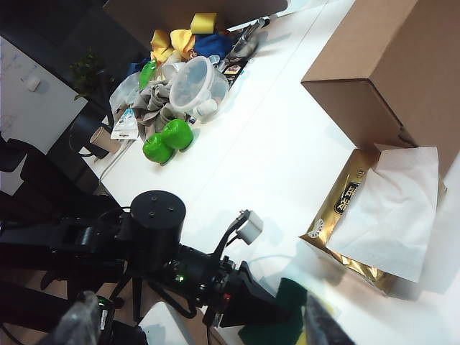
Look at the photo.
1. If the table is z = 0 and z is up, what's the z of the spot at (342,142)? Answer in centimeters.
0.0
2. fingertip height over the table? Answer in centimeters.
29.3
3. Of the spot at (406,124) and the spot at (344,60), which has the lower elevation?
spot at (406,124)
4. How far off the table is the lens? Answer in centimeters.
35.7
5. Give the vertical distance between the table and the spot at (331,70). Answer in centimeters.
17.5
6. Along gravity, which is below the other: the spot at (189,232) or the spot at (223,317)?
spot at (189,232)
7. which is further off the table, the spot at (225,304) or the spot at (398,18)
spot at (398,18)
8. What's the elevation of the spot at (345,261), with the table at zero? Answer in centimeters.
5.5
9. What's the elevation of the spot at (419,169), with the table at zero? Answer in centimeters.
6.2
